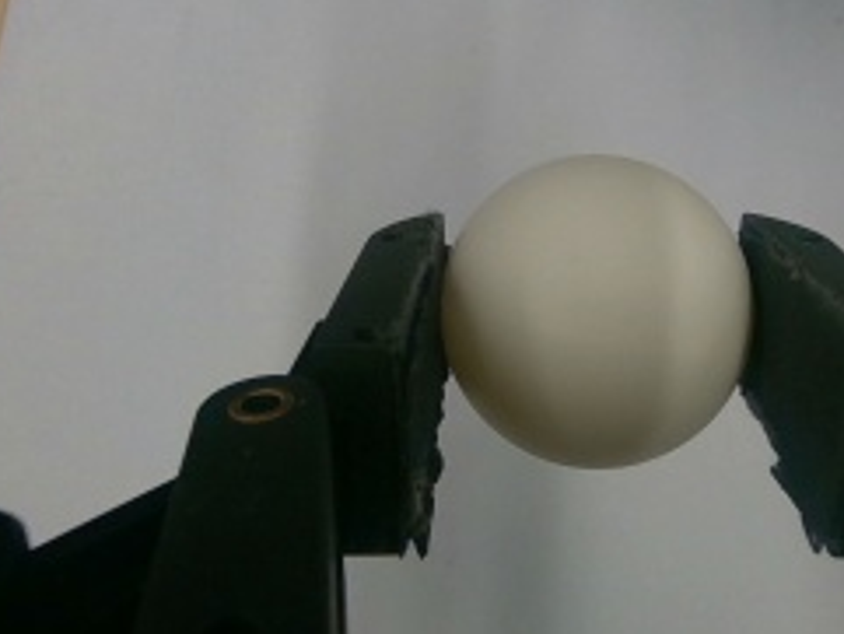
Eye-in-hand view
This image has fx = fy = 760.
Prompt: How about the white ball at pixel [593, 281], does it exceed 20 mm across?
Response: Yes.

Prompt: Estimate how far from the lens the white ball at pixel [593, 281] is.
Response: That's 3 in.

